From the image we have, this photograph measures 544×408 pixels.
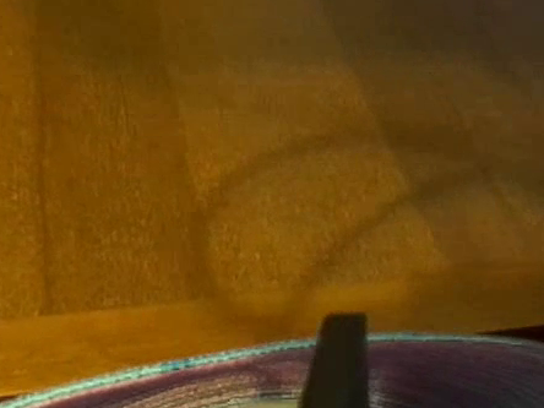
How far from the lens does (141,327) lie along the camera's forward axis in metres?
0.32

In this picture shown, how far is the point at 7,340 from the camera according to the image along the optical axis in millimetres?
316

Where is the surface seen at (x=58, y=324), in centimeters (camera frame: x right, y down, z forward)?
(-7.1, 4.1, 32.2)

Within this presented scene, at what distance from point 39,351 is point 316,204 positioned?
0.418ft

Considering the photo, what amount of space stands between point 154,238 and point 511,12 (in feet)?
0.97

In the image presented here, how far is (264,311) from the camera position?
0.33m

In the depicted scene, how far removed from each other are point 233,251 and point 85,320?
0.206 ft

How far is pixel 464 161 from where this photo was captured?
417mm

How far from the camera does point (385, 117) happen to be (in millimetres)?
440

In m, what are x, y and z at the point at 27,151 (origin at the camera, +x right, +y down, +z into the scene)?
(-0.099, -0.021, 0.399)

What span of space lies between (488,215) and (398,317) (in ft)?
0.27

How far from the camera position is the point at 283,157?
409mm

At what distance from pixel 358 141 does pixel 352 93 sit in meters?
0.04

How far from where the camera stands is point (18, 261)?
348mm

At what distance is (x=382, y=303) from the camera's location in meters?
0.34

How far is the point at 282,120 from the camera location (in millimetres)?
431

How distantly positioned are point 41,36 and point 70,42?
0.01 meters

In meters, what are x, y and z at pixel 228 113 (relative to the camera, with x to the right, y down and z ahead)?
(-0.019, -0.042, 0.433)
